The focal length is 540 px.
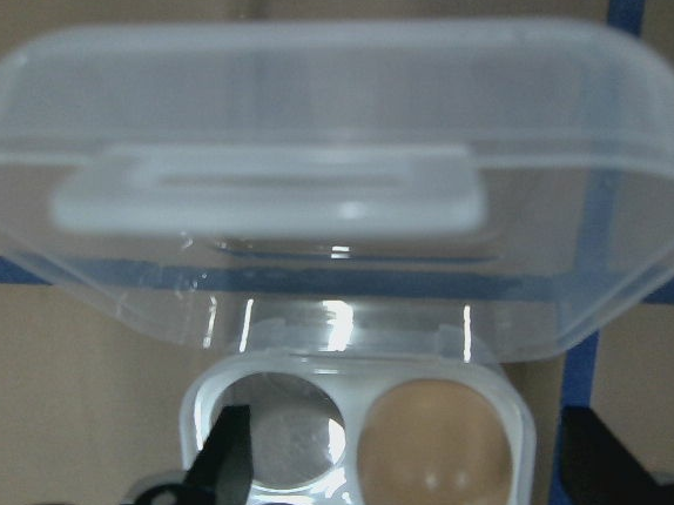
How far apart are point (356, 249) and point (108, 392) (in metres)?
0.107

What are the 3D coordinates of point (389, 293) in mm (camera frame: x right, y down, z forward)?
(17, 13, 177)

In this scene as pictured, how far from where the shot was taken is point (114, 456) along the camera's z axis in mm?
209

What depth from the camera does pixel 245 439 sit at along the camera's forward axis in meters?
0.139

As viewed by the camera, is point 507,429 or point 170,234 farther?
point 170,234

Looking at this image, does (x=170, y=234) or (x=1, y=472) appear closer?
(x=170, y=234)

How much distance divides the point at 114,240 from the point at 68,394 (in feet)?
0.211

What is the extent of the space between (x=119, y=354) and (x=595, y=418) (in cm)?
15.6

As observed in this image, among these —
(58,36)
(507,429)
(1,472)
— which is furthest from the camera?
(1,472)

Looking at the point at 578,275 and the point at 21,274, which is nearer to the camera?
the point at 578,275

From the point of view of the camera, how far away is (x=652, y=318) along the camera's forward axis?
0.173 metres

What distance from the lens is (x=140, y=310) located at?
0.191m

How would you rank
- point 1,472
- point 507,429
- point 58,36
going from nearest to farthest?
point 507,429 < point 58,36 < point 1,472

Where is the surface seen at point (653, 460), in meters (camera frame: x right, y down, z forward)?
(0.109, 0.072, 0.185)

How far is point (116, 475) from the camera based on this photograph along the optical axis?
0.691 ft

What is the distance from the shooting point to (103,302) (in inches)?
7.56

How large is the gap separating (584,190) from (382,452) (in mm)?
96

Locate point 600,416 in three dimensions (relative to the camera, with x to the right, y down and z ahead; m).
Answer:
(0.090, 0.056, 0.183)

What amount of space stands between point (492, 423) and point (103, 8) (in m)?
0.165

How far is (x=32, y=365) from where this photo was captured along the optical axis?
0.202 meters

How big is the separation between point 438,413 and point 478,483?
0.019 meters

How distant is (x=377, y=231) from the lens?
0.170 m

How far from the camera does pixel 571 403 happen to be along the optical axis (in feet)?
0.600
